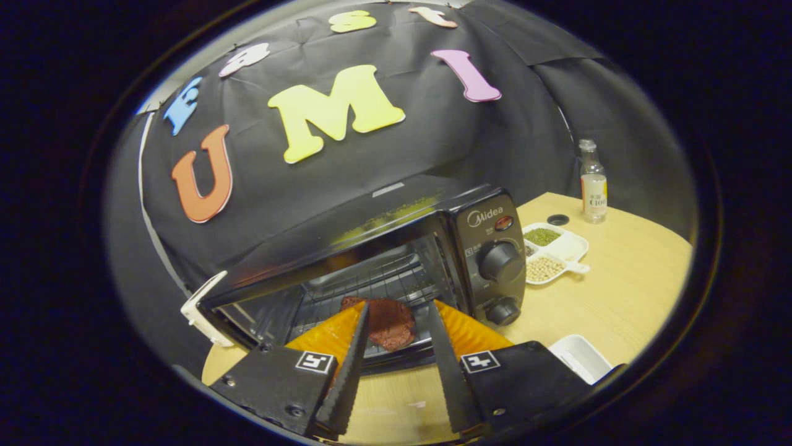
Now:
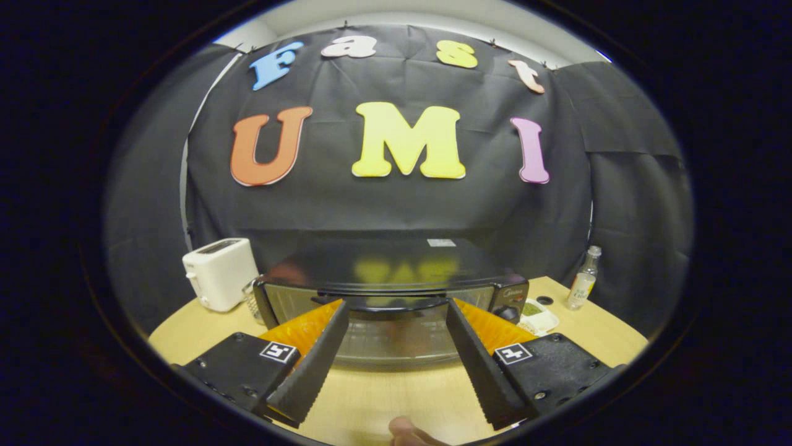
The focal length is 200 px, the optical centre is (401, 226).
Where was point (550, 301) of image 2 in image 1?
[565, 219]
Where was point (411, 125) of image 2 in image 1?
[327, 94]
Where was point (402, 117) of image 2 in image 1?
[315, 91]
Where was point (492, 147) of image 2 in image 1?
[423, 81]
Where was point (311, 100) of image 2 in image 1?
[224, 117]
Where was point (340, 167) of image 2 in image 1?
[273, 163]
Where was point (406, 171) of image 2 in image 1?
[339, 136]
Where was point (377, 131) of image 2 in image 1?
[295, 114]
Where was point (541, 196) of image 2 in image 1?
[502, 114]
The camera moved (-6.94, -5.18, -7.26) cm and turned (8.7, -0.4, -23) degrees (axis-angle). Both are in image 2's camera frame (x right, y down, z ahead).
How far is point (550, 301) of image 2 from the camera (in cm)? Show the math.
In image 1: (565, 219)
Lens distortion: too large to triangulate
Depth by eye ≈ 38.2 cm
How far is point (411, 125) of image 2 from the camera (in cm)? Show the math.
In image 1: (327, 94)
Lens distortion: too large to triangulate
Depth by eye ≈ 54.3 cm
